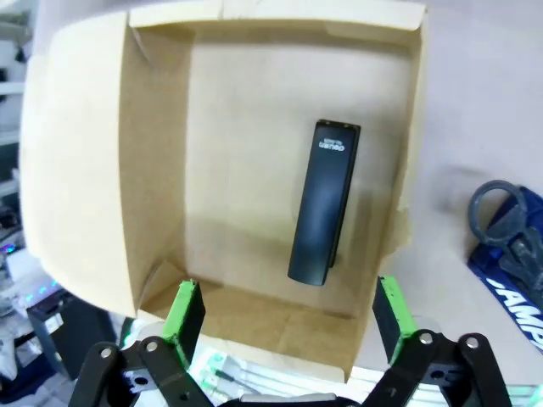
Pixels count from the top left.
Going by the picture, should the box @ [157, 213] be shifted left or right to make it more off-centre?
Left.
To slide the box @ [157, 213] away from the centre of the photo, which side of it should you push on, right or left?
Right.
